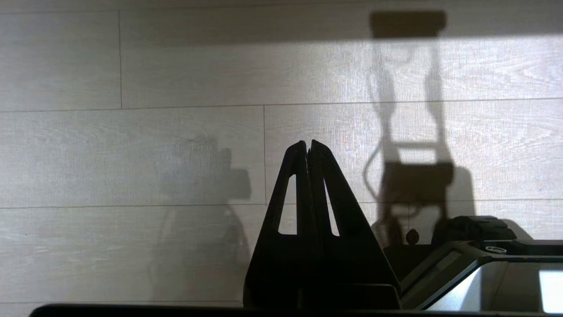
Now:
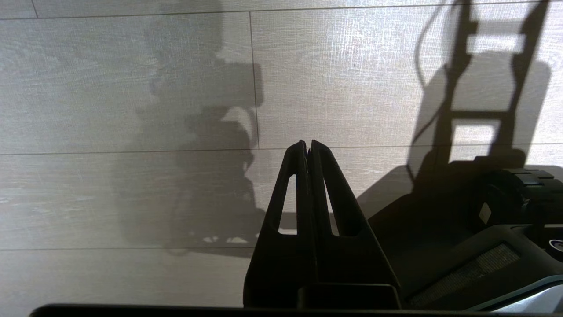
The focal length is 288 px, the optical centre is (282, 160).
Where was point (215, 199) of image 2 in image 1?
[226, 249]
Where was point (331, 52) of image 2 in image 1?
[319, 131]
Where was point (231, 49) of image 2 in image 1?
[249, 129]
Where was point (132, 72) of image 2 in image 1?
[177, 144]
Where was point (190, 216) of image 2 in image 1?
[202, 266]
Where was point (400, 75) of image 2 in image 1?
[369, 147]
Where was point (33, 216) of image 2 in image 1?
[64, 266]
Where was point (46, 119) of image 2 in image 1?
[103, 178]
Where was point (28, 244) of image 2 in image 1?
[48, 296]
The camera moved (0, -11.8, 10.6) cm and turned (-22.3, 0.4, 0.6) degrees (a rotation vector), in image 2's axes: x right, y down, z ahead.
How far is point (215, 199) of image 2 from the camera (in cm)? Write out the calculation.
Same point in image 1: (226, 249)
Lens distortion: small
With the camera's turn undone = (226, 249) rotated by (22.3, -0.4, -0.6) degrees = (227, 135)
Disparity in y = 135 - 199 = -64 px
Pixels from centre = 135 - 160 = -25 px
Depth = (focal length × move down - pixels from centre × move ahead) / disparity = (288 × (-11.8) - (-25) × 10.6) / (-64) = (-3398.4 - (-265)) / (-64) = -3133.4 / (-64) = 49.0 cm
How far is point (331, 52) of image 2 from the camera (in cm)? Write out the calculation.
Same point in image 1: (319, 131)
Lens distortion: small
With the camera's turn undone = (319, 131) rotated by (22.3, -0.4, -0.6) degrees = (321, 6)
Disparity in y = 6 - 52 = -46 px
Pixels from centre = 6 - 160 = -154 px
Depth = (focal length × move down - pixels from centre × move ahead) / disparity = (288 × (-11.8) - (-154) × 10.6) / (-46) = (-3398.4 - (-1632.4)) / (-46) = -1766 / (-46) = 38.4 cm
